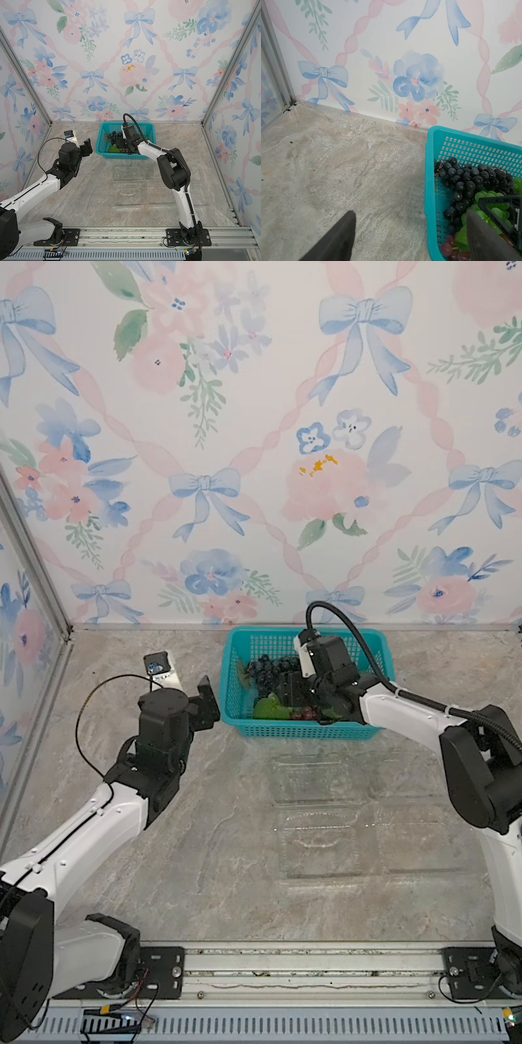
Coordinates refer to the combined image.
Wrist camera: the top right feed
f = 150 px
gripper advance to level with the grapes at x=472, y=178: 17.9 centimetres.
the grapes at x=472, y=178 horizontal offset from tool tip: Right: 13.2 centimetres.
